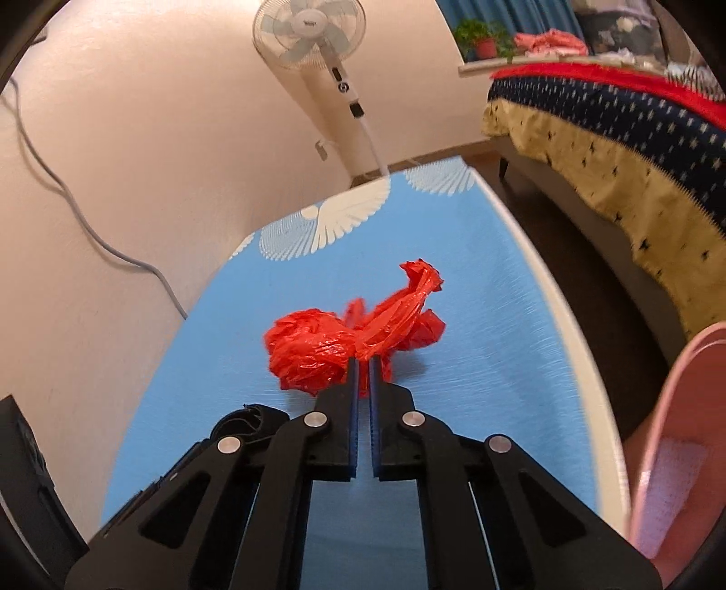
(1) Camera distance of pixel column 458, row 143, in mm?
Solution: 1222 mm or so.
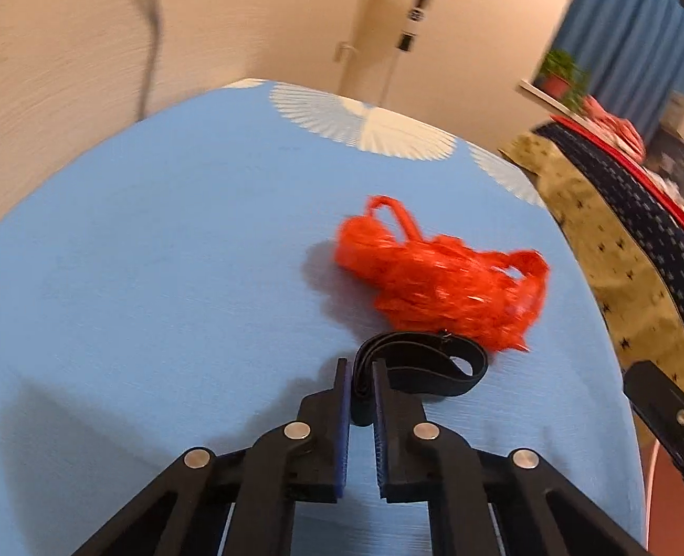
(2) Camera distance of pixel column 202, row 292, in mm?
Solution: 150 mm or so.
